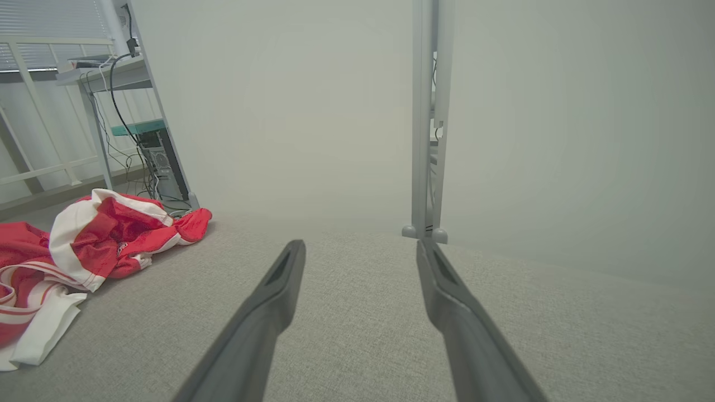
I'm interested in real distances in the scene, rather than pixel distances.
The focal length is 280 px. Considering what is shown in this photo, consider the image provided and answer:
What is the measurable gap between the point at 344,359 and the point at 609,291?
0.956 feet

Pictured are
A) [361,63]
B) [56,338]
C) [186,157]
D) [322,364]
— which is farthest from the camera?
[186,157]

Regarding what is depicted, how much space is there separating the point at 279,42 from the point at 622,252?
34.32 inches

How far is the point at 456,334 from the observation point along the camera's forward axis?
71mm

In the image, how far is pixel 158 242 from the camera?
15.55 inches

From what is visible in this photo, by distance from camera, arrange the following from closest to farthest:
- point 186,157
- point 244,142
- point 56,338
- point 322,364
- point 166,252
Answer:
point 322,364 < point 56,338 < point 166,252 < point 244,142 < point 186,157

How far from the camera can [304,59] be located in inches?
26.27

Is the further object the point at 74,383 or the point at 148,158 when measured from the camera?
the point at 148,158

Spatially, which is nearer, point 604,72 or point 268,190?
point 604,72

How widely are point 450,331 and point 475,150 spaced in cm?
56.4

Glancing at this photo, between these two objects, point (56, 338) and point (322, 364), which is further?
point (56, 338)

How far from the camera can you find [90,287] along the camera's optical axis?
32.4cm

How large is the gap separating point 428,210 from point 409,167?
0.400 ft

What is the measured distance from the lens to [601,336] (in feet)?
0.747

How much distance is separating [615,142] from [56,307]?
2.685 ft

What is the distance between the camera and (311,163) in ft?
2.561

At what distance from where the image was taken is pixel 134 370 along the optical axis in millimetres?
230

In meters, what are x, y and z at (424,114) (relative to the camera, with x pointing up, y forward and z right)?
(0.185, 0.589, 0.150)

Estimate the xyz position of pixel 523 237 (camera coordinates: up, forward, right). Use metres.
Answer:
(-0.079, 0.585, 0.362)

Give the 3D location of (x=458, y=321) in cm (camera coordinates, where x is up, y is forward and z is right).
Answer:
(-3.1, 7.1, 2.7)

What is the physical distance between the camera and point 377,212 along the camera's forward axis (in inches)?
28.98

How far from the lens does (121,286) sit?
0.349 meters

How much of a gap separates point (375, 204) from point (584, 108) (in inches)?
18.31
